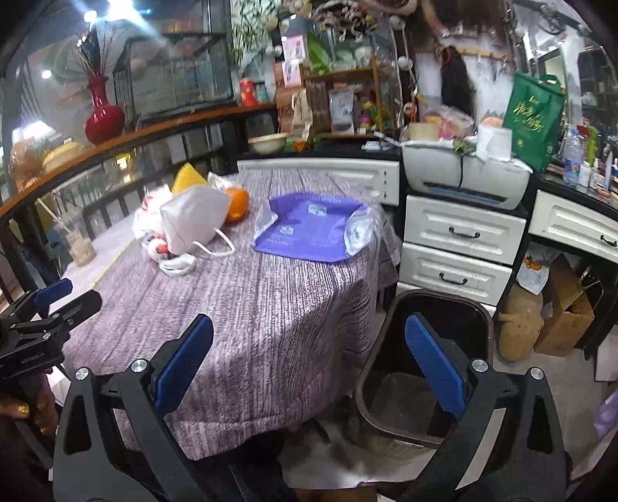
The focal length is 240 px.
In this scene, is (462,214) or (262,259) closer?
(262,259)

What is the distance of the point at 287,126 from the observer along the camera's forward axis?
1135mm

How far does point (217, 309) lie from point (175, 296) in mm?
72

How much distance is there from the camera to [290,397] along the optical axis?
217mm

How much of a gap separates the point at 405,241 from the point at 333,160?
15.31 inches

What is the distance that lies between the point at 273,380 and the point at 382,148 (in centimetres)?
79.2

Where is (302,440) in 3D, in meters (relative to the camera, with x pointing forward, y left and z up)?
(0.582, 0.025, -0.611)

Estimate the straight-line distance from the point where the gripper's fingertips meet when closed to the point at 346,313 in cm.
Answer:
15.1

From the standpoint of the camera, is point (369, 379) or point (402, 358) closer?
point (369, 379)

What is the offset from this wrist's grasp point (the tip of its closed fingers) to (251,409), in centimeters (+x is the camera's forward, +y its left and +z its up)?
(5.3, 5.7, -11.3)

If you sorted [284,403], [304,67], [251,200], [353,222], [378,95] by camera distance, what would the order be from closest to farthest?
[284,403] → [353,222] → [251,200] → [378,95] → [304,67]

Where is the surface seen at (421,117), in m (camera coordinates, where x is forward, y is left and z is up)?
(0.830, -0.480, 0.573)

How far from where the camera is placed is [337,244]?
293 millimetres

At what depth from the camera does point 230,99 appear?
1058 millimetres

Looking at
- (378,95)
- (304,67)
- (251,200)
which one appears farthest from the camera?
(304,67)

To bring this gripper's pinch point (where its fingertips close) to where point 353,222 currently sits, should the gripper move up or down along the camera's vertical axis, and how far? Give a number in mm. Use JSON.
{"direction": "up", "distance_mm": 71}

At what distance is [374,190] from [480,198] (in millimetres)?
364

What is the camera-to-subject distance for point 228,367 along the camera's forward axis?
6.94 inches

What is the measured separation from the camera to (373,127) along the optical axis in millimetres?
937

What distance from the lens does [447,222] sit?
68.3cm

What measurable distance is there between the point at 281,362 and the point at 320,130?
42.13 inches

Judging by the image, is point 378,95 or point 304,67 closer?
point 378,95

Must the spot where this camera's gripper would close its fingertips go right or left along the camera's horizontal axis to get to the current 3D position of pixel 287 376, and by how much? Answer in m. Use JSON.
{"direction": "left", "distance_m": 0.024}

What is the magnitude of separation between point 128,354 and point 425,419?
1.973 ft

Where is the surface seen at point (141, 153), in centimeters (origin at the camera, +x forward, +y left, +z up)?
(114.6, 107.7, 61.5)

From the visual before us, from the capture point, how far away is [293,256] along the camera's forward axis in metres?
0.298

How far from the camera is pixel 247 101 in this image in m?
1.064
